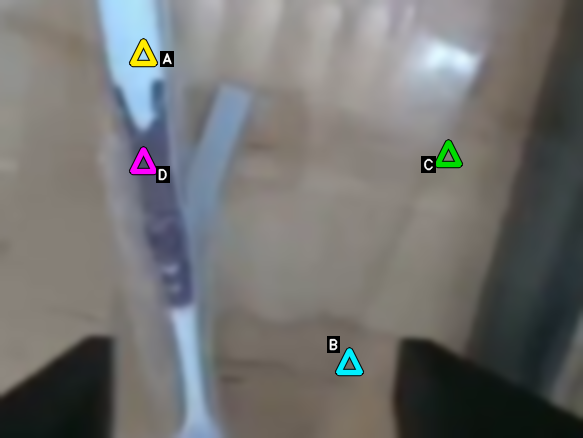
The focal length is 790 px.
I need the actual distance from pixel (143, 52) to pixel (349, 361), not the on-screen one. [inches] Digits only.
4.2
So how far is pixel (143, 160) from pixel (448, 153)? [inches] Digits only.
3.3
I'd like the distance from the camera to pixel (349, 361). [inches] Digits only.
9.2
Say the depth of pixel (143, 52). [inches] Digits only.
7.7
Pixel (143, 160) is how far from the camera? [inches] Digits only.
8.0
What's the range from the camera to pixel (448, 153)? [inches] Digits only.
8.9
